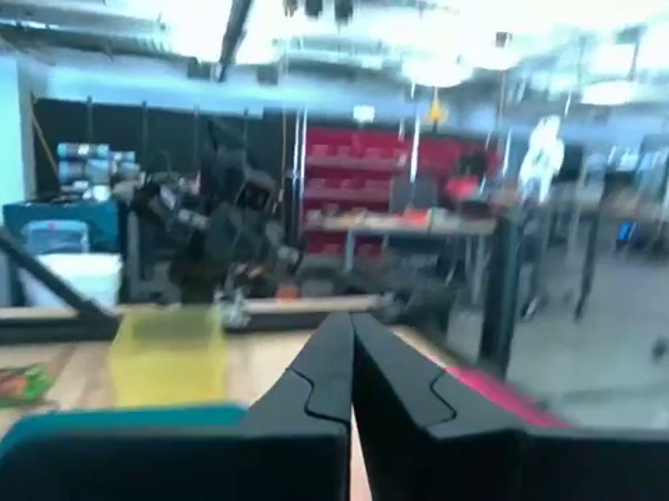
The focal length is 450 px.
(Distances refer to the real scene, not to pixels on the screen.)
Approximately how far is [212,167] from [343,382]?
22.34 inches

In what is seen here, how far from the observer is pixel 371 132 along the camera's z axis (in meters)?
4.075

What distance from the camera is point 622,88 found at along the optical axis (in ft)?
13.061

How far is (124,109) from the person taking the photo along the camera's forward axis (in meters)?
3.960

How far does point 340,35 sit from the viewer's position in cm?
403.4

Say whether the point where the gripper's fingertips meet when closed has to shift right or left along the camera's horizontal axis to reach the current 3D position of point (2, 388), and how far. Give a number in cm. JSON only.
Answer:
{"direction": "left", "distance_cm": 38.9}

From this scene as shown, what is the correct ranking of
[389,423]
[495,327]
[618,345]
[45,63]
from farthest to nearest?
[45,63]
[618,345]
[495,327]
[389,423]

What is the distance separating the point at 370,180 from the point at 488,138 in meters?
1.120

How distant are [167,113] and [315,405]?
14.464 feet

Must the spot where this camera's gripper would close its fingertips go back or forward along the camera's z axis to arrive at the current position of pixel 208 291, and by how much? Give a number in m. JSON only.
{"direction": "forward", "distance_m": 0.606}

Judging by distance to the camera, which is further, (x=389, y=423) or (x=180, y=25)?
(x=180, y=25)

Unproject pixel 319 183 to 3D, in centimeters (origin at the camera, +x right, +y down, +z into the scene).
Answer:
(-13.8, -60.2, 405.3)

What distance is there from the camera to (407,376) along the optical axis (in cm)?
7.4

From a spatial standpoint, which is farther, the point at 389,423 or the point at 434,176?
the point at 434,176

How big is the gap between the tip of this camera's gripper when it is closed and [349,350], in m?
0.024

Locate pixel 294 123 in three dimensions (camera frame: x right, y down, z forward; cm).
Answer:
(-36.0, -113.6, 402.9)

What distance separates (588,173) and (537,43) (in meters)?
1.205

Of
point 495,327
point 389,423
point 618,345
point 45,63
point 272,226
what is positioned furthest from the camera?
point 45,63

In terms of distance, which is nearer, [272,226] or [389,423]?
[389,423]

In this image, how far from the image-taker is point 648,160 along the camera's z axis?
399.9cm

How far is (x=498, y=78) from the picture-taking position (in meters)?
4.081

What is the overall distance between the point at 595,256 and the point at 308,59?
3.087 meters

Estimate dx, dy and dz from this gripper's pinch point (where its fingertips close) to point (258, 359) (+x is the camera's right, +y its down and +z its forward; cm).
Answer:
(-11.5, 14.0, 54.3)

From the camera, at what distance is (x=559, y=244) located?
4.108 m

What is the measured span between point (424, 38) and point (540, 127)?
1.286m

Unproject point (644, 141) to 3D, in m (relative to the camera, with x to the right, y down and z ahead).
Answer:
(2.624, -0.928, 3.991)

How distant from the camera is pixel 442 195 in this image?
4157 millimetres
